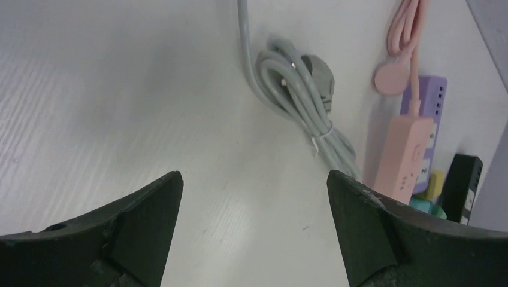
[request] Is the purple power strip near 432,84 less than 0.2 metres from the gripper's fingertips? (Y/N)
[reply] N
